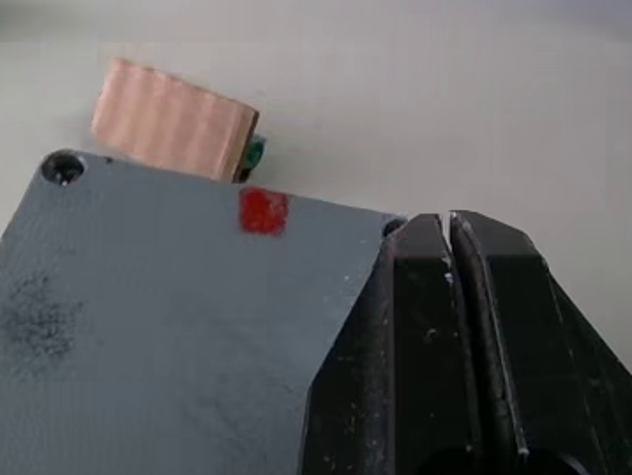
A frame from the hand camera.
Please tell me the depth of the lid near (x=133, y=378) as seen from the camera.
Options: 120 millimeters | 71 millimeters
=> 120 millimeters
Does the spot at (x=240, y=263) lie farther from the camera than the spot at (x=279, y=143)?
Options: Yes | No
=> No
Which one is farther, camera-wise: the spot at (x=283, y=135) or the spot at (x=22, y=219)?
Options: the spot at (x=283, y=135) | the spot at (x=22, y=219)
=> the spot at (x=283, y=135)
